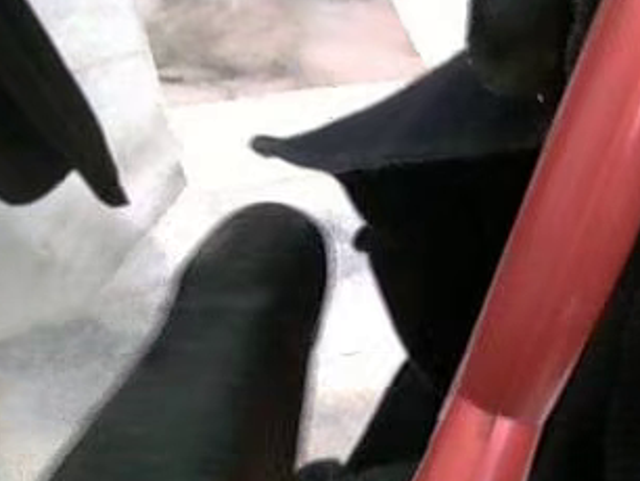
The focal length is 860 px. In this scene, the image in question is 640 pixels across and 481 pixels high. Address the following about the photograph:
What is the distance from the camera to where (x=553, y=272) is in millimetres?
88

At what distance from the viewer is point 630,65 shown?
0.255ft

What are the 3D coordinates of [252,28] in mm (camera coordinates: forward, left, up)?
(1102, 84, 271)

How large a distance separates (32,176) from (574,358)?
31.06 inches

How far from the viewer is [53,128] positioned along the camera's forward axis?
2.531ft

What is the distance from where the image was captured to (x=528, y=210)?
90mm

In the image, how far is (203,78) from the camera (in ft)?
3.518

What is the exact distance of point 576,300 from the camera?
88mm

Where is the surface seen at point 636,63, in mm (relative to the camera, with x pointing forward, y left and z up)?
(77, -30, 17)

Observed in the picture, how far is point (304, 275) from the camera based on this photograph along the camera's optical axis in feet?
0.298

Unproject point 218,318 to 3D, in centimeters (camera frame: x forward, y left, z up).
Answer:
(7.6, 0.9, -0.7)

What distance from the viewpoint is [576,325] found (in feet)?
0.296

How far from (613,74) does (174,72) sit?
3.413ft

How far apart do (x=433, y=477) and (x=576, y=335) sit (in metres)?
0.025

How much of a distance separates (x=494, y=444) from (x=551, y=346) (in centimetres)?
1.4

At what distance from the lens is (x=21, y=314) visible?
0.960 meters
